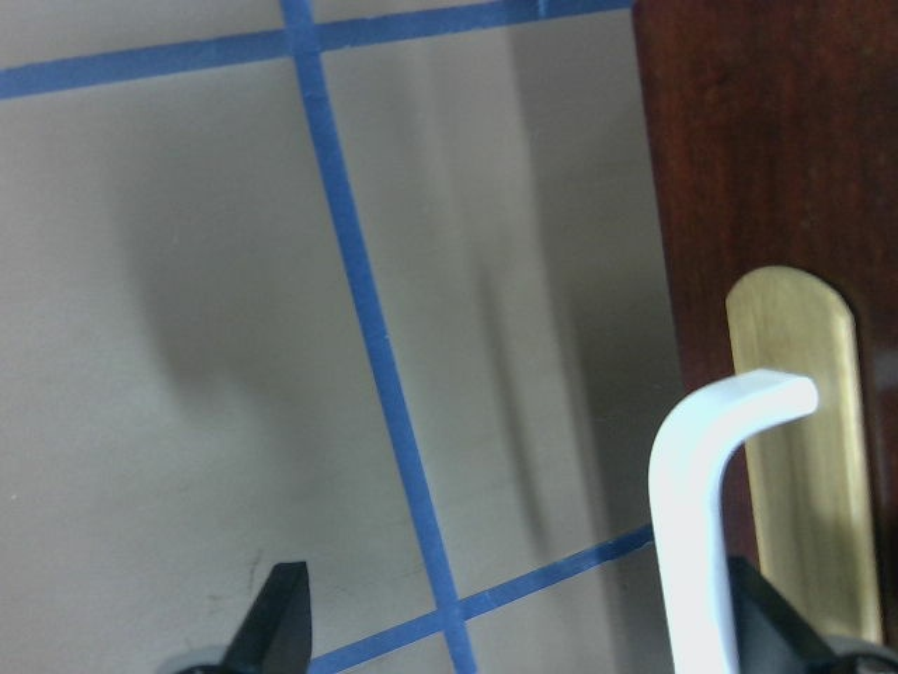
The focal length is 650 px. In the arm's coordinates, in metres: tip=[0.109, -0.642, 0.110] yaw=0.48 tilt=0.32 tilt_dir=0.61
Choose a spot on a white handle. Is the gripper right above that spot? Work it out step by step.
White handle: at (700, 534)
Going straight down, the gripper lands at: (399, 461)
Error right in the image ~ 0.028 m
Error up in the image ~ 0.021 m (measured in the arm's xy plane; from this camera angle, the point appears below the landing spot)
Image right, in the arm's axes = (cos(yaw), sin(yaw)) = (cos(0.48), sin(0.48)) = (0.887, 0.462)
Image up, in the arm's axes = (-sin(yaw), cos(yaw)) = (-0.462, 0.887)
Move = error right * image right + error up * image up = 0.028 * (0.887, 0.462) + 0.021 * (-0.462, 0.887) = (0.015, 0.032) m
Goal = tip + move = (0.109, -0.642) + (0.015, 0.032) = (0.124, -0.610) m
Distance to move = sqrt(0.015**2 + 0.032**2) = 0.035 m
Lined up (within 0.02 m)? 0.035 >= 0.02, so no
